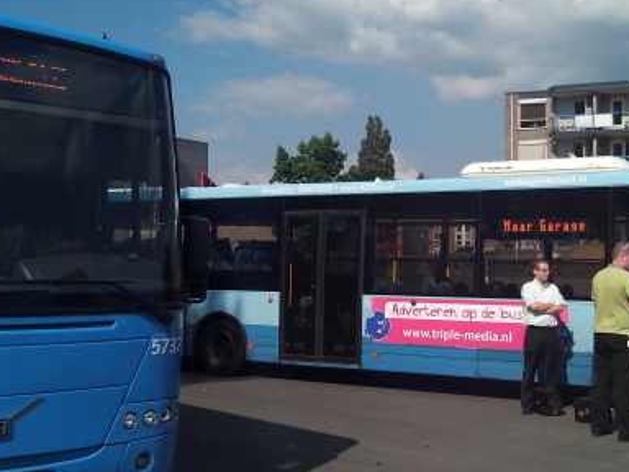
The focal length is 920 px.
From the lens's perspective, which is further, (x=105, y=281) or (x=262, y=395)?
(x=262, y=395)

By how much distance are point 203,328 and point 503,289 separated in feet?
16.8

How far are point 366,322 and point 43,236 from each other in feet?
26.0

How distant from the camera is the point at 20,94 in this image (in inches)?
221

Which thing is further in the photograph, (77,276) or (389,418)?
(389,418)

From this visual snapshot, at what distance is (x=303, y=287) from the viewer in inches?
536

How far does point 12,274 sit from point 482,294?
7825 millimetres

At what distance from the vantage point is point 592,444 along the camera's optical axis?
357 inches

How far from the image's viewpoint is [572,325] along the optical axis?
11.3 m

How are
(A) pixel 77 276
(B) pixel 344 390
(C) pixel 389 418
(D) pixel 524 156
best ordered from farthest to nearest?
(D) pixel 524 156, (B) pixel 344 390, (C) pixel 389 418, (A) pixel 77 276

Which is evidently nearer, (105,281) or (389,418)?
(105,281)

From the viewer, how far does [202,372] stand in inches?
580

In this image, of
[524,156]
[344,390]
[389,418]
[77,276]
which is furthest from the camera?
[524,156]

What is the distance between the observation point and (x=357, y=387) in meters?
13.4

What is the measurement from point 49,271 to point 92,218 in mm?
420

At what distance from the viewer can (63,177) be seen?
5682 mm

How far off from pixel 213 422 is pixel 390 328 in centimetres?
341

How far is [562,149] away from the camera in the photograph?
6754 centimetres

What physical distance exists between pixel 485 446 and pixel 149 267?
4486mm

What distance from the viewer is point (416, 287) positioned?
1264 centimetres

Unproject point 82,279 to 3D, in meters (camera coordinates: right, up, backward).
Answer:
(-1.38, -0.26, -5.61)

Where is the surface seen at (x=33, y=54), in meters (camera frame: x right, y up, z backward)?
(-1.70, 1.10, -5.74)

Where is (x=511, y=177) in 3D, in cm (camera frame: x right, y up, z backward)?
(260, 77, -1202)
